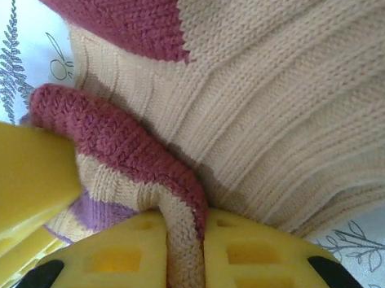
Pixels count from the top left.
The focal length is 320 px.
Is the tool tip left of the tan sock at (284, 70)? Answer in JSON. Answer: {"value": true}
